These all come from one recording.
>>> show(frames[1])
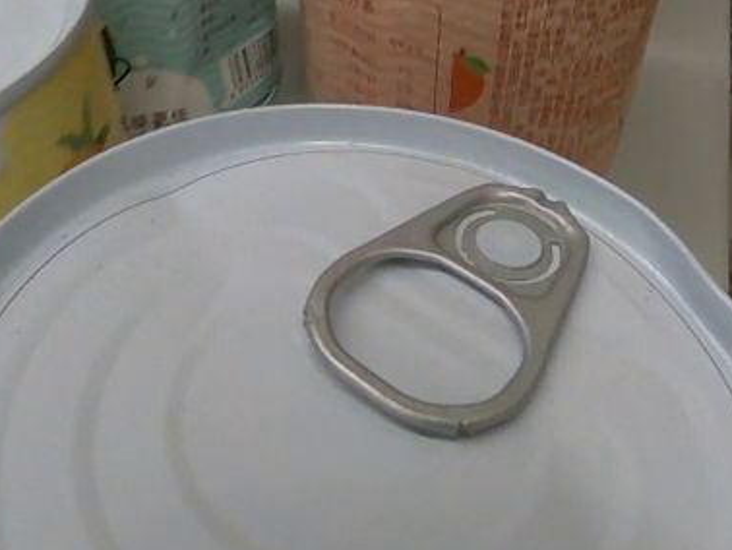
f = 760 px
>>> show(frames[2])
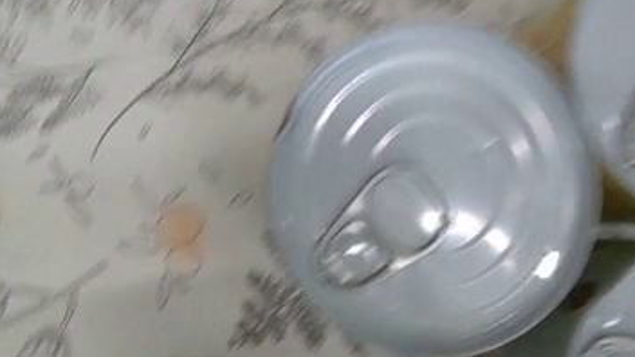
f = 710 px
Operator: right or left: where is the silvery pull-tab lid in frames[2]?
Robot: right
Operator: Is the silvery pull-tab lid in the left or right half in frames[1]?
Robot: right
